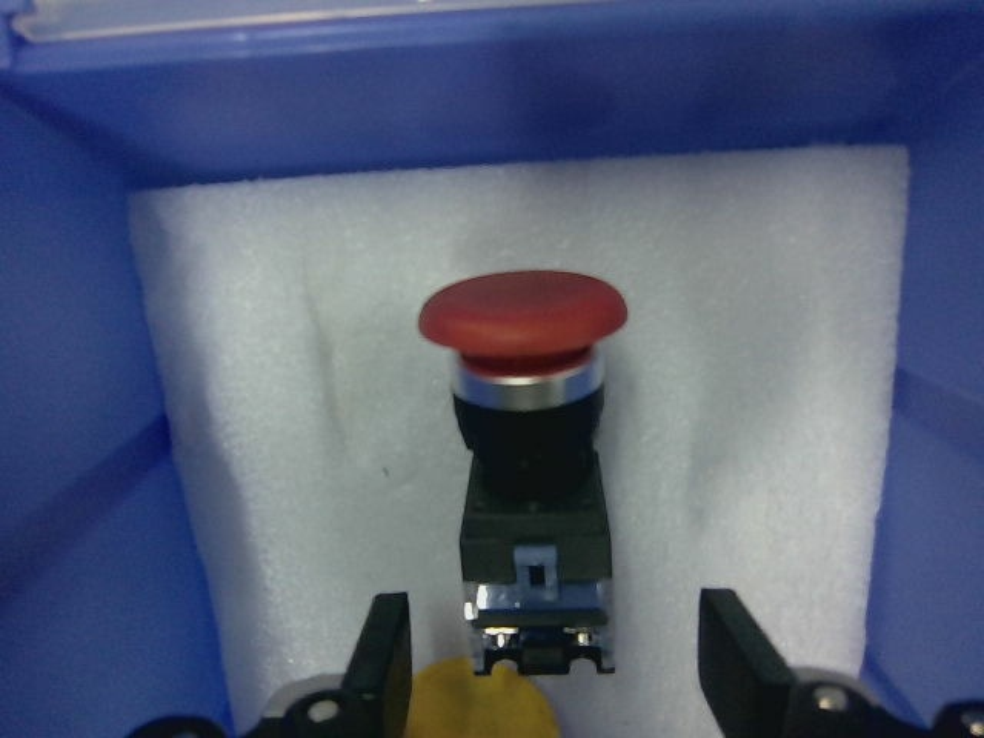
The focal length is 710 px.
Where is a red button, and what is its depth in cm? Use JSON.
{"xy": [511, 315], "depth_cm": 12.4}
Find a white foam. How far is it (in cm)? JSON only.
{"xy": [754, 262], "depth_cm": 16.1}
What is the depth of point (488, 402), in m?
0.129
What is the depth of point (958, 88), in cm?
13.7
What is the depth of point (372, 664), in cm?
11.8
